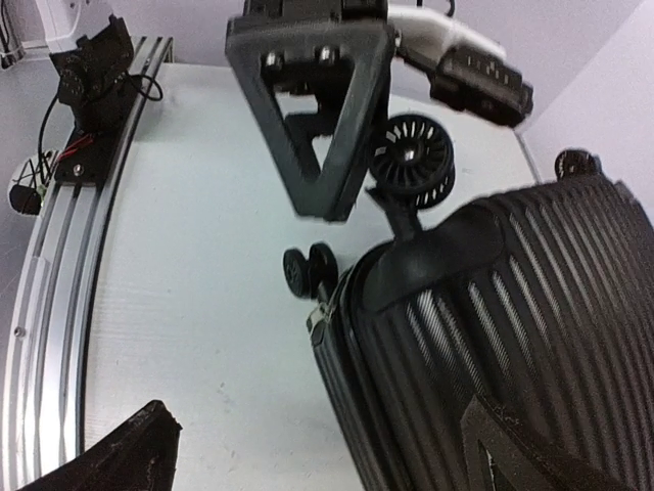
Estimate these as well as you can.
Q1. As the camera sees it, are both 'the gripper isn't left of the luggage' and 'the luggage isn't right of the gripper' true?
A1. no

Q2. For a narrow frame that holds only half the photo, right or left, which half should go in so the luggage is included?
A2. right

